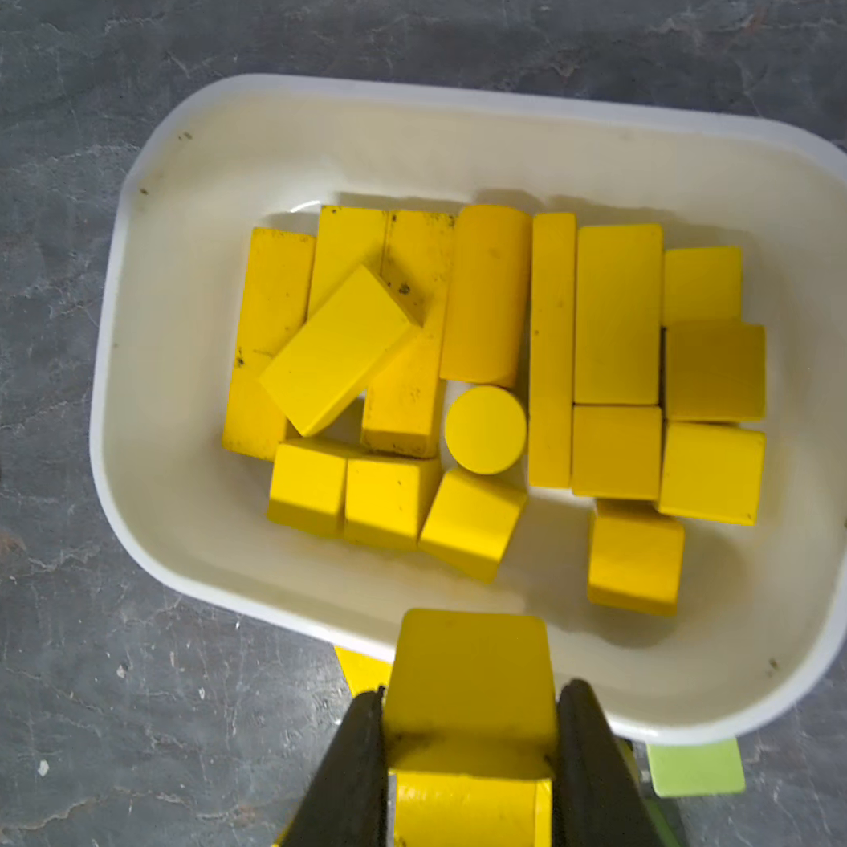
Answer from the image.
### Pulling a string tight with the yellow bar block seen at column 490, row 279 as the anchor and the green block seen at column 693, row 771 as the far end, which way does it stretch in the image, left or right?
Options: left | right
right

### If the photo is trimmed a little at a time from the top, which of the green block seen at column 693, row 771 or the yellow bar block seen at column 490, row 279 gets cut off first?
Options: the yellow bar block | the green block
the yellow bar block

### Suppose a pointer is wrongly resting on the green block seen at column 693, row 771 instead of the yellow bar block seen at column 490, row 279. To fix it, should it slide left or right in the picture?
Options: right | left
left

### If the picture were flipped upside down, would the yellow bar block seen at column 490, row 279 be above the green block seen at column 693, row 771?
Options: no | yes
no

